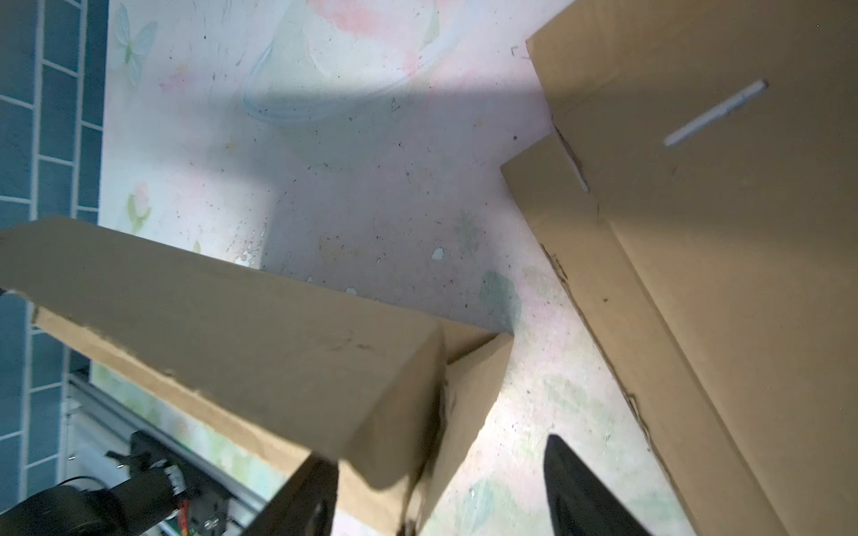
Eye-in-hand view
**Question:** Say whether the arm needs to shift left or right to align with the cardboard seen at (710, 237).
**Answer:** right

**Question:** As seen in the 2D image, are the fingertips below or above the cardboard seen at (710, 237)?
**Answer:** below

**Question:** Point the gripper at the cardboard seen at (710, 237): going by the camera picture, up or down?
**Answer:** up

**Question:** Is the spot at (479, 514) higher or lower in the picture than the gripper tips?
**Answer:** lower

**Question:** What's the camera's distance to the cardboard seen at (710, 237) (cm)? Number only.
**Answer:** 19.5

